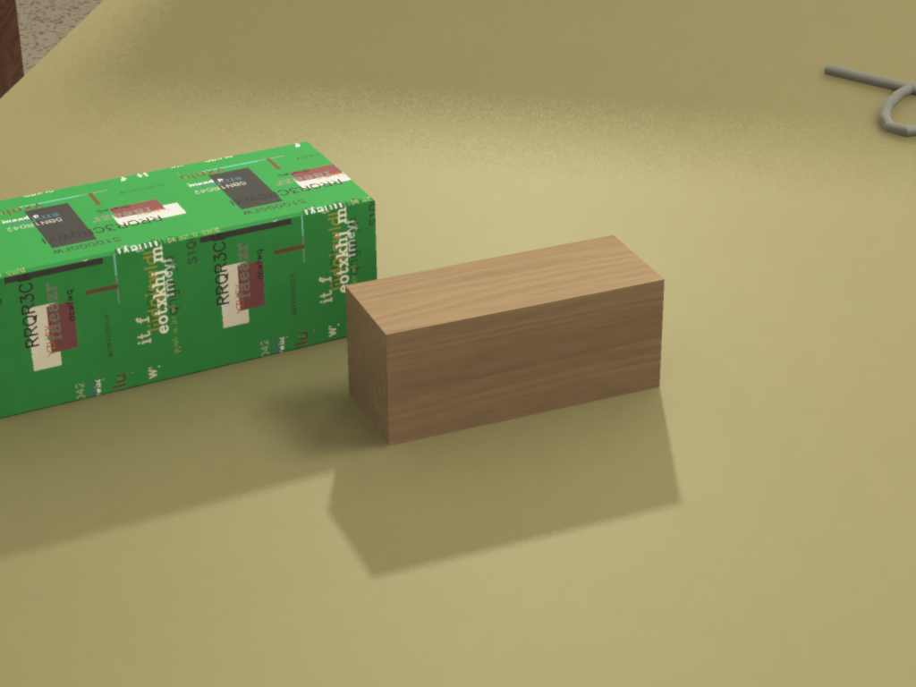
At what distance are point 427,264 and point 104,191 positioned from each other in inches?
4.16

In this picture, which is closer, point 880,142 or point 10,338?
point 10,338

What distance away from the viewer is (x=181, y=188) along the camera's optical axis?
1.896 ft

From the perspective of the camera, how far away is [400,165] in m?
0.70

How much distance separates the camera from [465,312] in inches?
20.86

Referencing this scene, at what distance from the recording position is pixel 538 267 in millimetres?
553

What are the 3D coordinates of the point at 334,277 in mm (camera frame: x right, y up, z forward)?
(-35, 18, 576)

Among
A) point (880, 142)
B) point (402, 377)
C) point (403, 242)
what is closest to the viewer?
point (402, 377)

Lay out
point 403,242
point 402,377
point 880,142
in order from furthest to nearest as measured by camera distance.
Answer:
point 880,142, point 403,242, point 402,377

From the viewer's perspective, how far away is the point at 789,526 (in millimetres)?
500

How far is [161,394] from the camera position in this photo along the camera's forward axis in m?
0.56

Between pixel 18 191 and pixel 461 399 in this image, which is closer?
pixel 461 399

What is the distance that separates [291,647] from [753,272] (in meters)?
0.23

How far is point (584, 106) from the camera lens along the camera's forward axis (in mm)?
742

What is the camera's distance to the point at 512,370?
54.0 cm

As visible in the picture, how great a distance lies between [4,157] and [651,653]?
0.34m

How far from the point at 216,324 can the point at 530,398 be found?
90 millimetres

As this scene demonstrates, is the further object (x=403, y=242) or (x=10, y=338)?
(x=403, y=242)

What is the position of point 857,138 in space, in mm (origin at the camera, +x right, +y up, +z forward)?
(138, 71, 715)

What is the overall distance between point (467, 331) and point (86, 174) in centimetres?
21.3

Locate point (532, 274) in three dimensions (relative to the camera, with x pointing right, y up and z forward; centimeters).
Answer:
(2.0, 1.8, 54.9)

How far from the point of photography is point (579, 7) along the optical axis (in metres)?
0.84

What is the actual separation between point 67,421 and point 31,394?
0.01 m
